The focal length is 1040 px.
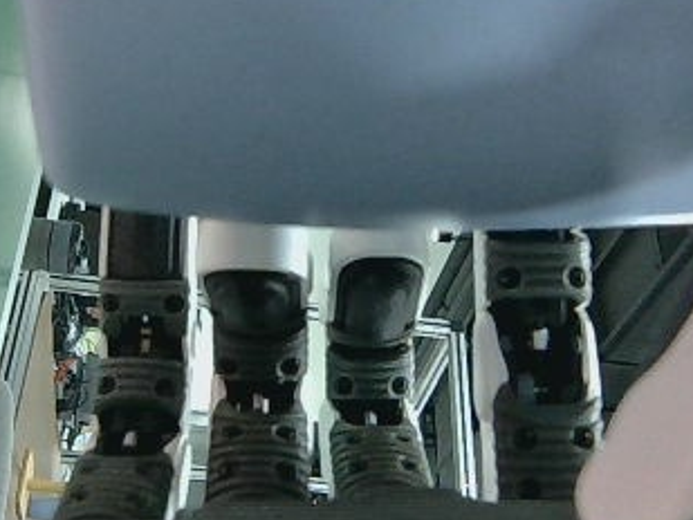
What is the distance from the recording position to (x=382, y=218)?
0.401ft

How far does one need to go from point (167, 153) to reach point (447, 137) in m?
0.03

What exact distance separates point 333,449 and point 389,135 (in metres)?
0.11

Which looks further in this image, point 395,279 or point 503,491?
point 395,279

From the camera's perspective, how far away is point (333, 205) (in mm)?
120

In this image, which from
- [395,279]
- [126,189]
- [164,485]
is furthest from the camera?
[395,279]

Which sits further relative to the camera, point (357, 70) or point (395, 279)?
point (395, 279)

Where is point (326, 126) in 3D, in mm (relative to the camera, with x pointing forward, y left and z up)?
(109, 2, 14)

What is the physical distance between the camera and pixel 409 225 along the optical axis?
0.412 feet

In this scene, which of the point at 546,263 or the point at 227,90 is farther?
the point at 546,263

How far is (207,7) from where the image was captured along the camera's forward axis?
10.2 cm

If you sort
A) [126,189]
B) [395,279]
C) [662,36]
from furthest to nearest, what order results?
[395,279], [126,189], [662,36]

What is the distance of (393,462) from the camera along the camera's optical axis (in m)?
0.20

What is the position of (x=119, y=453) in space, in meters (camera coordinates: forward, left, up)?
(0.169, 0.037, -0.032)

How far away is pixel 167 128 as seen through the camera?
0.11 m

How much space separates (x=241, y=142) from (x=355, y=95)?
0.047 ft

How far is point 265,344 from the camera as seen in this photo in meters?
0.19

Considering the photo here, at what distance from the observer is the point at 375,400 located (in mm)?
209

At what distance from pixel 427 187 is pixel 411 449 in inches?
3.89

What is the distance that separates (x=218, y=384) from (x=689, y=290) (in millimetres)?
138

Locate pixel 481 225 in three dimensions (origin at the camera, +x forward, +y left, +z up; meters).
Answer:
(0.124, -0.016, 0.004)

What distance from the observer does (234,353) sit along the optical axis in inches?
7.42

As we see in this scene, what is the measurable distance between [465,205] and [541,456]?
68 millimetres
